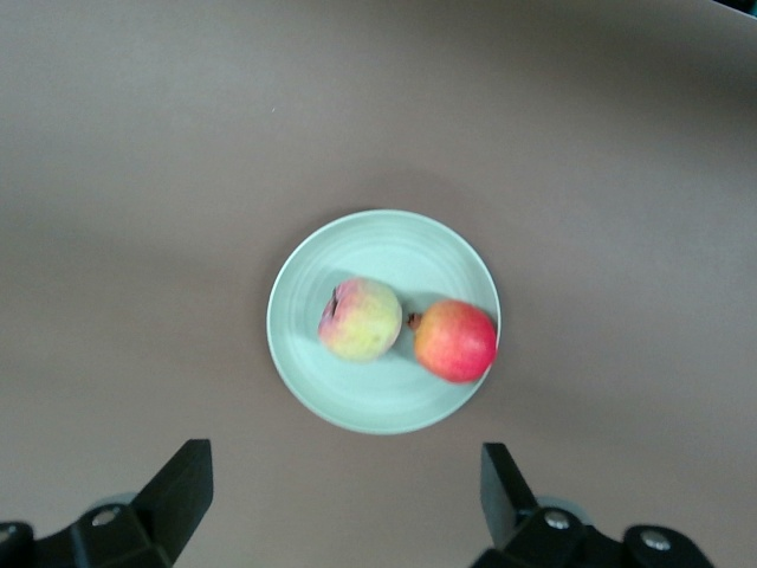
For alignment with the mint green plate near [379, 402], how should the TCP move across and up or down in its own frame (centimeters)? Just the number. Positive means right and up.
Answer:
1.1, -9.7
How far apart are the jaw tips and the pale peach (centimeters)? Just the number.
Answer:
23.2
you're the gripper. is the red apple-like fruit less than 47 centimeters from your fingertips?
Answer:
Yes.
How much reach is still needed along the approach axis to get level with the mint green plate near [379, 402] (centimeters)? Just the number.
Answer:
30.2
